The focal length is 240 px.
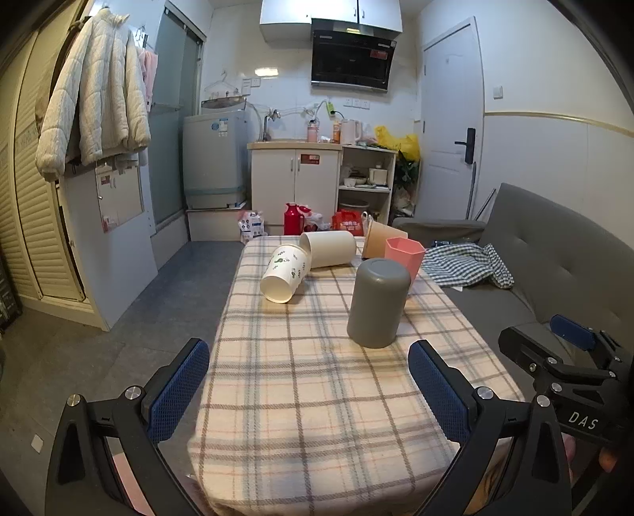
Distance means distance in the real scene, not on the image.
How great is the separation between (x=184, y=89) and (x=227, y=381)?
2.264 m

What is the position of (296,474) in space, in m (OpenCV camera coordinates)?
(-0.010, 0.174, 0.157)

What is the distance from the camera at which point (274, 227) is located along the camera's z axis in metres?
2.043

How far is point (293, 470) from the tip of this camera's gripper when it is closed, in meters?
0.141

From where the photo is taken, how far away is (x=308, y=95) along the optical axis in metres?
1.846

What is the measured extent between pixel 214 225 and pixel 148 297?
0.916m

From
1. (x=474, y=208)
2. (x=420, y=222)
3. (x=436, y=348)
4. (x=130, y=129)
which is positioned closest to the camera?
(x=436, y=348)

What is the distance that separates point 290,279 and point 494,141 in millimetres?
1484

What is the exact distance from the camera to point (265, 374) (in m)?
0.259

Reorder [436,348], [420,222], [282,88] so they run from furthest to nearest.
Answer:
[282,88]
[420,222]
[436,348]

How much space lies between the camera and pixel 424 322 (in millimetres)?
347

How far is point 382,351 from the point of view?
29.6 centimetres

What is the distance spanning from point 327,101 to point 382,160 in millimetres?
768

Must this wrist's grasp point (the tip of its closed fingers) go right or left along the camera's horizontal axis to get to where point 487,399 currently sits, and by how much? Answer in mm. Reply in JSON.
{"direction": "right", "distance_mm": 61}

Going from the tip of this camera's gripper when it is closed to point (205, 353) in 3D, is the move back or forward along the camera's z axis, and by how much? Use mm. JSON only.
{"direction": "back", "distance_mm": 30}

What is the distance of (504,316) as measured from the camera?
0.656 metres

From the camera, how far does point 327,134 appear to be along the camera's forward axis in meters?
2.026

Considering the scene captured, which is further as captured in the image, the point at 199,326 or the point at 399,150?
the point at 399,150

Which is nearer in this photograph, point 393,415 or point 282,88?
point 393,415

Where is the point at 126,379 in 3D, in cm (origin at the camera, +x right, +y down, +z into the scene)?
(-71.8, 42.5, 69.6)

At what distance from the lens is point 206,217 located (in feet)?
6.184

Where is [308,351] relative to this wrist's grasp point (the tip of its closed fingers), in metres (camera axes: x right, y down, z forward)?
(0.001, 0.064, 0.165)

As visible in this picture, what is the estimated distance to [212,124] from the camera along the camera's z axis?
4.958 feet

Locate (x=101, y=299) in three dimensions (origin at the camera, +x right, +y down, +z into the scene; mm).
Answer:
(-1006, 136, 867)

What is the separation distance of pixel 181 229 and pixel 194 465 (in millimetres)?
1984

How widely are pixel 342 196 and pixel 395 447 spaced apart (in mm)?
2102

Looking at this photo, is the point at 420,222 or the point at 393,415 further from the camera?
the point at 420,222
